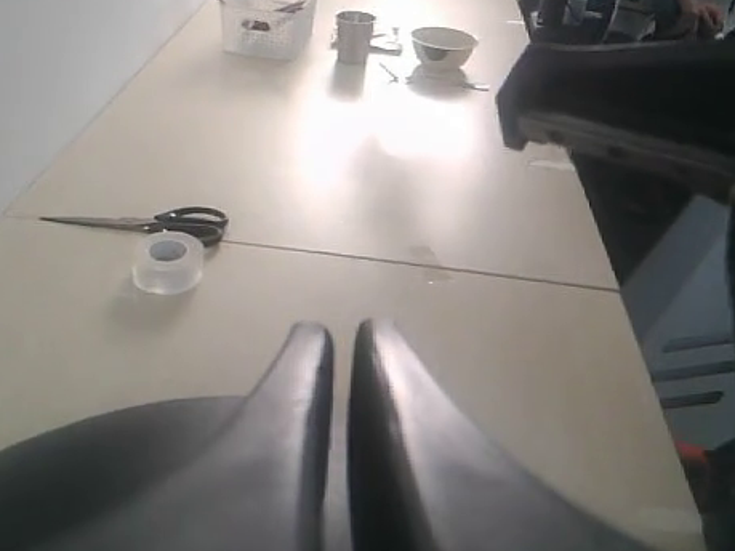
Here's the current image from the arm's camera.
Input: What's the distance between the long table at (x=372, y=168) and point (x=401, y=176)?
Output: 4.3 centimetres
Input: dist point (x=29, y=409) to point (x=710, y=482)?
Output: 57.2 centimetres
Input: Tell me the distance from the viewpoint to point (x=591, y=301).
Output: 84.1 centimetres
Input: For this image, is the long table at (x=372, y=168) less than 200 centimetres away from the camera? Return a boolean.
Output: true
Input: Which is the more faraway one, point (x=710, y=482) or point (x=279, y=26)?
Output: point (x=279, y=26)
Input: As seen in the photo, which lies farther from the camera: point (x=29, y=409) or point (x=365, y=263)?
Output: point (x=365, y=263)
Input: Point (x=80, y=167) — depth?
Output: 99.8 centimetres
